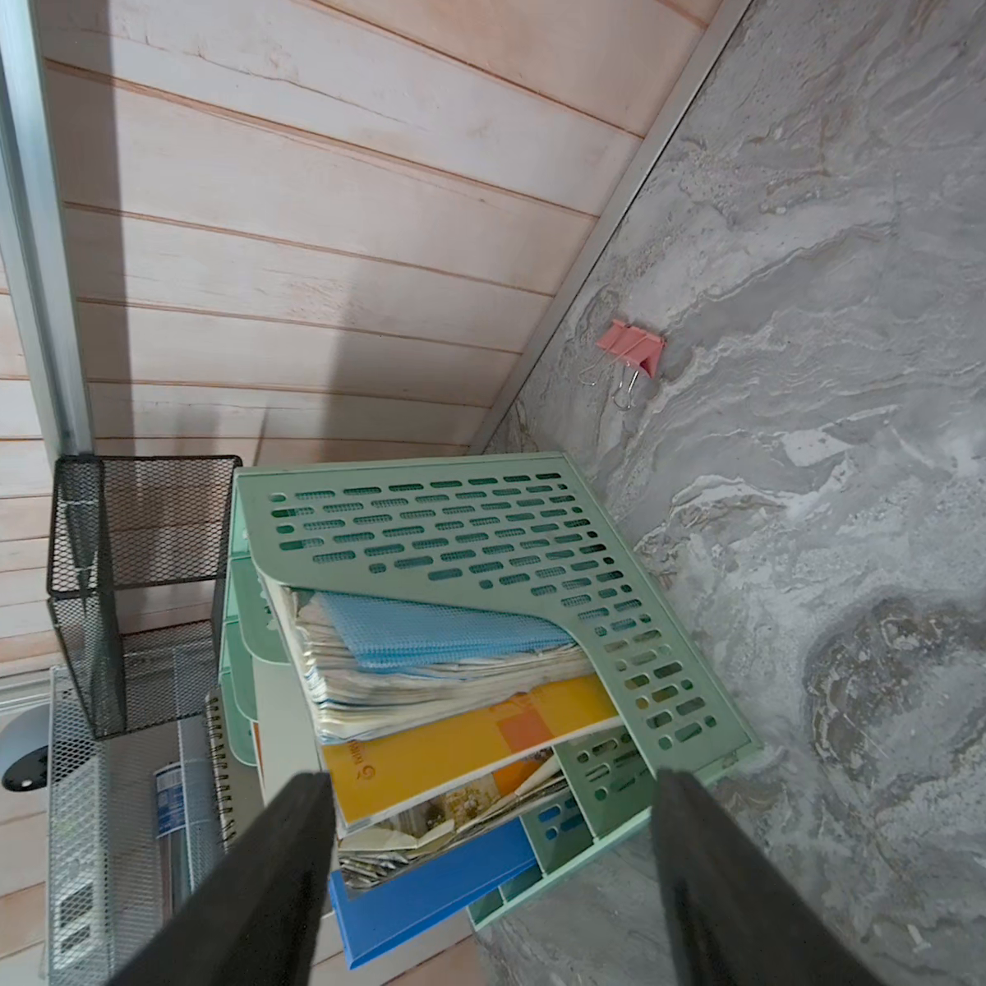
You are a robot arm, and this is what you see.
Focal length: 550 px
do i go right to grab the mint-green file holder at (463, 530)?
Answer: no
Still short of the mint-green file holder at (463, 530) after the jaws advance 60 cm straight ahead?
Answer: no
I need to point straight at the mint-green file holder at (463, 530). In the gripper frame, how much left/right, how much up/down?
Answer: 2.6 cm left, 10.8 cm down
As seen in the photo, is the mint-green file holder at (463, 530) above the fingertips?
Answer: yes
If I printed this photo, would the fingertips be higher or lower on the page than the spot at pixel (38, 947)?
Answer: higher
